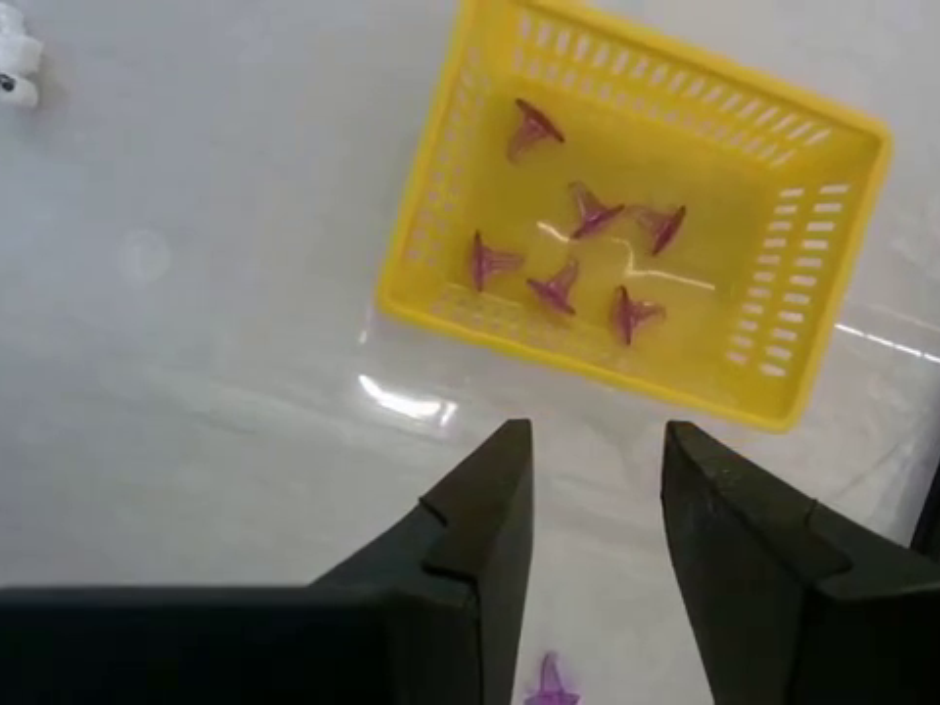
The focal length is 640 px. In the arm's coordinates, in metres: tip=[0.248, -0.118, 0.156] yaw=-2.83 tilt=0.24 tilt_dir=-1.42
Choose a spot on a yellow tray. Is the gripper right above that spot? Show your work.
Yellow tray: at (611, 216)
Where the gripper would land: (567, 366)
Gap right in the image ≈ 0.022 m
Gap up in the image ≈ 0.055 m
Image right, in the arm's axes = (cos(yaw), sin(yaw)) = (cos(-2.83), sin(-2.83)) = (-0.952, -0.307)
Image up, in the arm's axes = (-sin(yaw), cos(yaw)) = (0.307, -0.952)
Move = gap right * image right + gap up * image up = 0.022 * (-0.952, -0.307) + 0.055 * (0.307, -0.952) = (-0.004, -0.059) m
Goal = tip + move = (0.248, -0.118) + (-0.004, -0.059) = (0.244, -0.177) m
Length of the move = sqrt((-0.004)^2 + (-0.059)^2) = 0.059 m
Lined up (within 0.02 m)? 0.059 >= 0.02, so no
